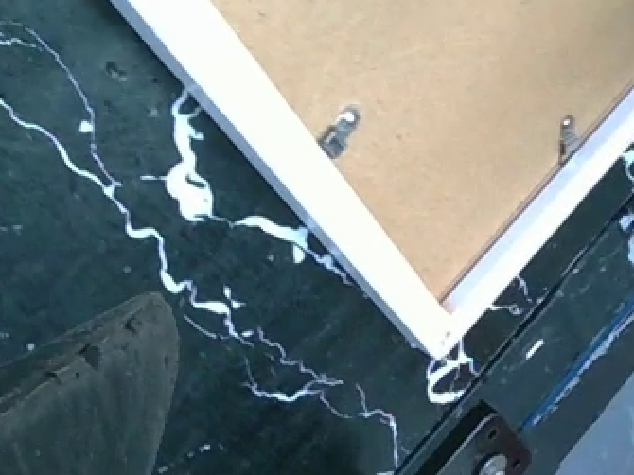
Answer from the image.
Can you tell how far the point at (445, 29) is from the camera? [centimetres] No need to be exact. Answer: 26
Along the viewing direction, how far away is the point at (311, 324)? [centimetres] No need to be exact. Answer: 30
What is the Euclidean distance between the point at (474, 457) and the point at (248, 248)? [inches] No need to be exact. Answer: 8
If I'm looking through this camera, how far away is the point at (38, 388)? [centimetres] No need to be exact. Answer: 10
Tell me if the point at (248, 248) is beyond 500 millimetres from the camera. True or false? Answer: False
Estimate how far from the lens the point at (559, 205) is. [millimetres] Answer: 321
